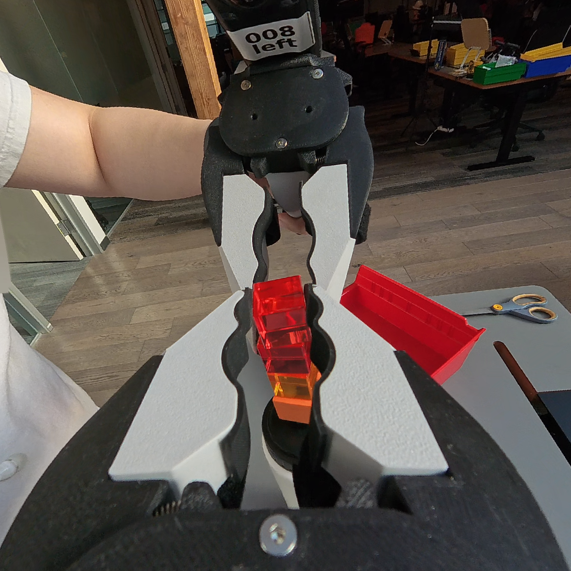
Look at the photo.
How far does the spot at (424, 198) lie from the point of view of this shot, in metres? 2.75 metres
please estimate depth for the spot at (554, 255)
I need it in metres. 1.93 metres
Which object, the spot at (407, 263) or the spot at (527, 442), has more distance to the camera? the spot at (407, 263)
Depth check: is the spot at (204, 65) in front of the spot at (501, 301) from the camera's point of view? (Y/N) N
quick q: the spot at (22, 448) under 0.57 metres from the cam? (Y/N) Y
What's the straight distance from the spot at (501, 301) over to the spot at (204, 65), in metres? 2.24 metres
